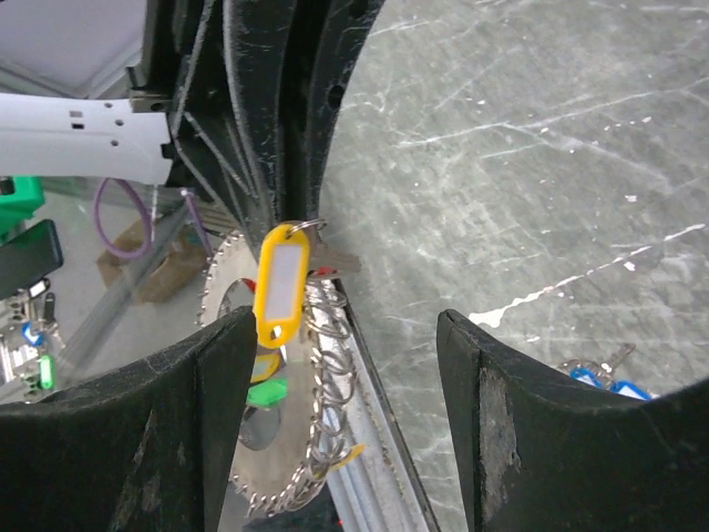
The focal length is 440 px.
The depth gap between pixel (102, 470) and the farther pixel (242, 50) is 7.3 cm.
The depth of pixel (453, 345) is 12.3 cm.
The straight-line distance between pixel (121, 360) and pixel (397, 252) is 41.8 cm.
Pixel (67, 311) sits 63.9 cm from the camera.
The straight-line distance between pixel (102, 470) and pixel (67, 311) is 70.2 cm.
The 3D distance between pixel (453, 345) and pixel (617, 135) comes to 35.7 cm.
